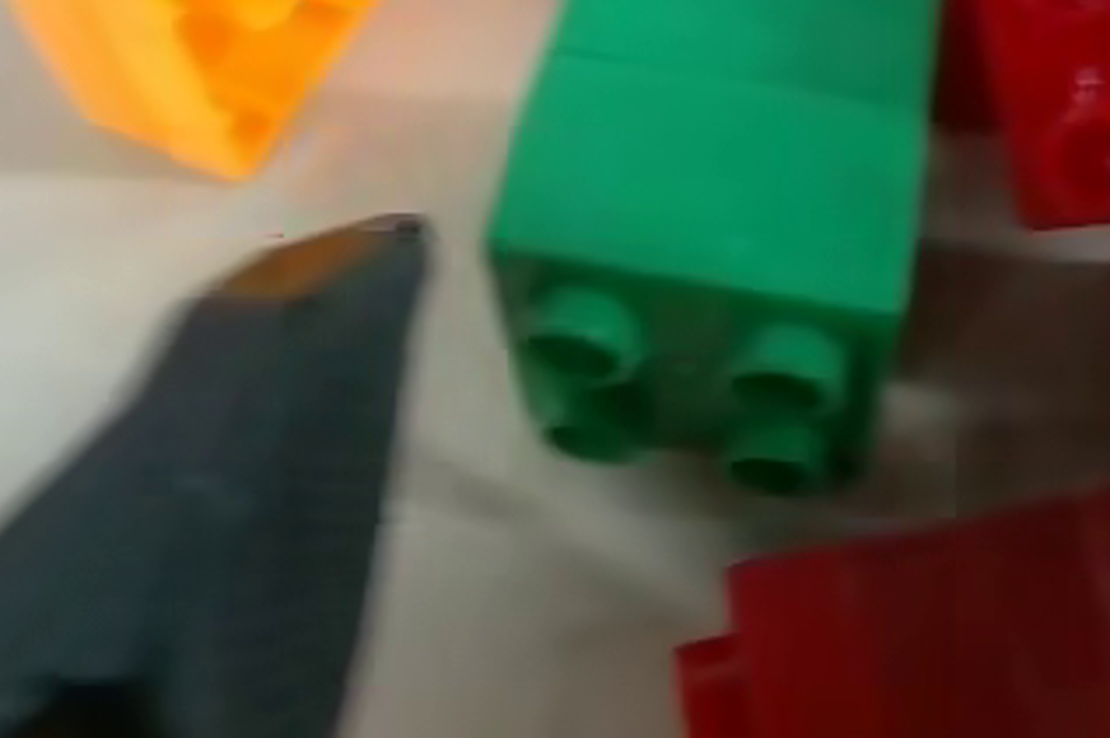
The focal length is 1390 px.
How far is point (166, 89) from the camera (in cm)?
12.7
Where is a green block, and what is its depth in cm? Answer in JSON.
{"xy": [705, 225], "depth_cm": 10.2}
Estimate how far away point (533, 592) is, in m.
0.112
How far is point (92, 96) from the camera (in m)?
0.134
